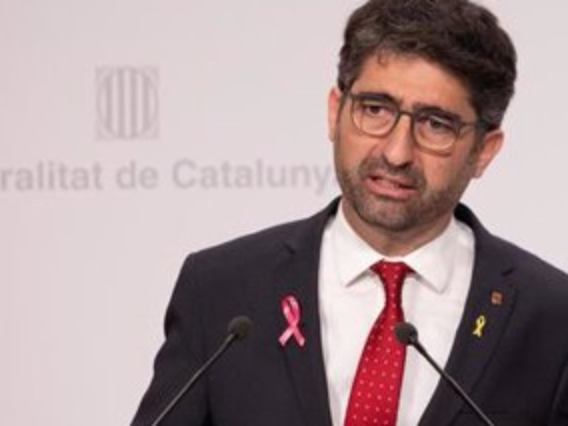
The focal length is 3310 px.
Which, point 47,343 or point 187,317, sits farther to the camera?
point 47,343

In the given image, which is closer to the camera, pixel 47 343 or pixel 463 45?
pixel 463 45

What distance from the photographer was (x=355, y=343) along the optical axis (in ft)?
18.2

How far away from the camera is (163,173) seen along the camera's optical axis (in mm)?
8127

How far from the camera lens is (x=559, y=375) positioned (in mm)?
5671

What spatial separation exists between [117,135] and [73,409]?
678mm

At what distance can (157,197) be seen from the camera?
8.13 m

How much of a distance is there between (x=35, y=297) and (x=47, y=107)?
465mm

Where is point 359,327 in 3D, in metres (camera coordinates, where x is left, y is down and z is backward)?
(-0.13, 0.19, -5.58)

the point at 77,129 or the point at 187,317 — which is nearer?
the point at 187,317

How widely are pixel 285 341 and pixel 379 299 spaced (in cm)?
22

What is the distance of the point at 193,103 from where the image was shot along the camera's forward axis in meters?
8.13

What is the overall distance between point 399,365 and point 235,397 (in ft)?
0.92

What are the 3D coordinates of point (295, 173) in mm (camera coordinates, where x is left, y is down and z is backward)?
(-27, -98, -8092)

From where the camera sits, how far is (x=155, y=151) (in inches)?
320

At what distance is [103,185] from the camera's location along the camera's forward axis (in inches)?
320

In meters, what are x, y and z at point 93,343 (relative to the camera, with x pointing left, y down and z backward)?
(0.47, 0.32, -8.09)

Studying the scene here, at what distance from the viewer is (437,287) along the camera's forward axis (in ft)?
18.5

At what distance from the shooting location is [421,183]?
5.48 metres

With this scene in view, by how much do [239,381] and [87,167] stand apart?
270 cm

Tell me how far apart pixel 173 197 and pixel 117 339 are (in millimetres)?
373
